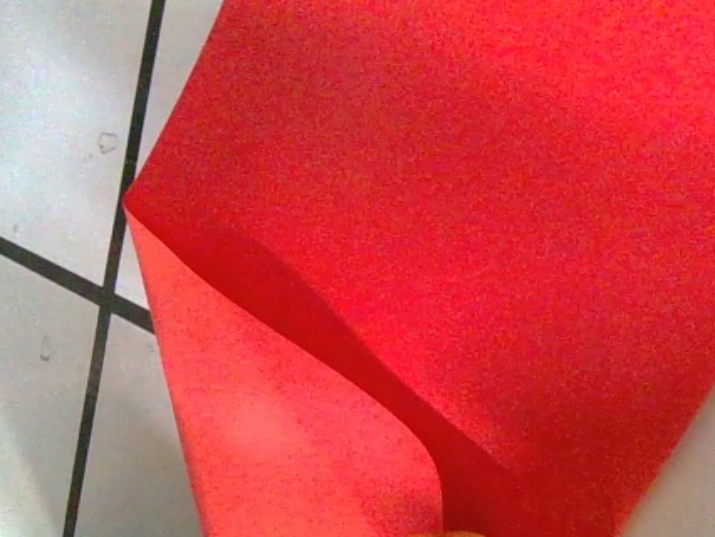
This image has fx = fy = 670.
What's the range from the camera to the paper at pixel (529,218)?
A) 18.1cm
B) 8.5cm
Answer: B)
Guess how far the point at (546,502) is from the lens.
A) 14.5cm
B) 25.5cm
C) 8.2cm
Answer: C)
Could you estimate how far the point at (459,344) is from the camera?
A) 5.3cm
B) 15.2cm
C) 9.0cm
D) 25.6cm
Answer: C)
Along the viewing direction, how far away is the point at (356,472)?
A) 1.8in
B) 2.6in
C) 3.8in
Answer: C)
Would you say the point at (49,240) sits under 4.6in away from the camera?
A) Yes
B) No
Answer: B)
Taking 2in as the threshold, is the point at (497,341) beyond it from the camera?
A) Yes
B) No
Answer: A)
